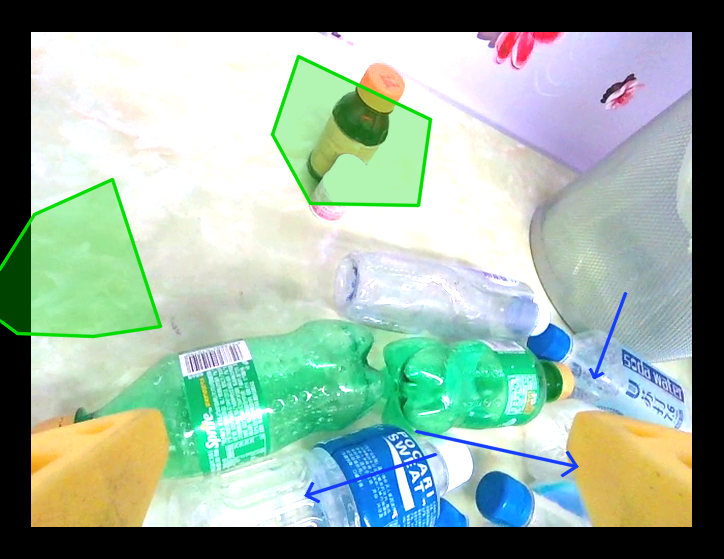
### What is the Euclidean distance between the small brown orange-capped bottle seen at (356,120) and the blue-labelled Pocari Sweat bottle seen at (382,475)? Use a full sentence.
As the crow flies, the small brown orange-capped bottle seen at (356,120) to the blue-labelled Pocari Sweat bottle seen at (382,475) is 8.7 inches.

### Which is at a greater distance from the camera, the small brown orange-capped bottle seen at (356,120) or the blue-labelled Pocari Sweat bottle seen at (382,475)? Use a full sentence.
Between the small brown orange-capped bottle seen at (356,120) and the blue-labelled Pocari Sweat bottle seen at (382,475), the object deeper in the scene is the small brown orange-capped bottle.

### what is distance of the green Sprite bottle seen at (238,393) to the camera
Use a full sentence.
The camera is separated from the green Sprite bottle seen at (238,393) by 7.2 inches.

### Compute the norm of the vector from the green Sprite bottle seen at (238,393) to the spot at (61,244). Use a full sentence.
The segment joining the green Sprite bottle seen at (238,393) and the spot at (61,244) has a length of 5.6 inches.

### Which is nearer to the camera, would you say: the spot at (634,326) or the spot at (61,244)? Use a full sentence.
Of the spot at (634,326) and the spot at (61,244), the lower depth value goes to the spot at (61,244).

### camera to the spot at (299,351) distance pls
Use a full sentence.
The image puts the spot at (299,351) at a depth of 8.2 inches.

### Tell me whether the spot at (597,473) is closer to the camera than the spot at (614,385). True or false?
True

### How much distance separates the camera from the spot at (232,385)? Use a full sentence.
Relative to the camera, the spot at (232,385) sits at a depth of 7.2 inches.

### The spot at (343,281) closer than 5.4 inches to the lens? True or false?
False

